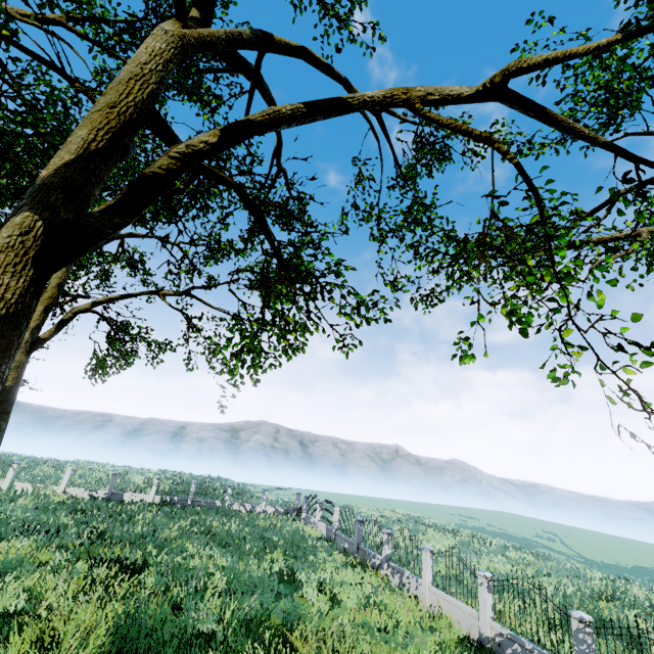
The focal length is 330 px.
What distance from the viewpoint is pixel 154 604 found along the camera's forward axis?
10.5 metres

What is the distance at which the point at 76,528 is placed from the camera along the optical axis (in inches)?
666

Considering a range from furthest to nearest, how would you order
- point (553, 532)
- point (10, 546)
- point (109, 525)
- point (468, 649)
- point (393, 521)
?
point (553, 532), point (393, 521), point (109, 525), point (10, 546), point (468, 649)

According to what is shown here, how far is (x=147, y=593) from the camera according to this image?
35.3 ft

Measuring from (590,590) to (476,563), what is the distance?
19.4 feet

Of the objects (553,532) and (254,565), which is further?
(553,532)

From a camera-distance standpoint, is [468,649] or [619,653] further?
[619,653]

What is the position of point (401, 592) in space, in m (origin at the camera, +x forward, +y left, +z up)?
(14.38, -3.26, -11.66)

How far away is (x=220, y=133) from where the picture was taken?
5.52 metres

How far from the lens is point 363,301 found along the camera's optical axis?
10.8m

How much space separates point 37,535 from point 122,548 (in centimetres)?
377

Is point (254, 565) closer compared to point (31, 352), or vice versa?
point (254, 565)

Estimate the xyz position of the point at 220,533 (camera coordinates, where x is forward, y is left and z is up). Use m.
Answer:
(21.38, 6.98, -13.53)

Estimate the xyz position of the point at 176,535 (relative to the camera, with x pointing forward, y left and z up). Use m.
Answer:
(18.33, 8.45, -11.71)

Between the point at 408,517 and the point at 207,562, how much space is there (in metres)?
31.6

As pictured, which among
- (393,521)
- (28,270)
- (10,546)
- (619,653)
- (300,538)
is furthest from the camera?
(393,521)

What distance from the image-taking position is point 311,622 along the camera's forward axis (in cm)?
1141

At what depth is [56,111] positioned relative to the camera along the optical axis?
640 inches

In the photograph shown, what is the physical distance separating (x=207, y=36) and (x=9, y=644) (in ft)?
48.1

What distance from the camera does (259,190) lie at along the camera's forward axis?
9.91m

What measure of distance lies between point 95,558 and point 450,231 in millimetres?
20711

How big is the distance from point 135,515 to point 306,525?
1292 cm

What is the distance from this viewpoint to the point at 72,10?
11281mm
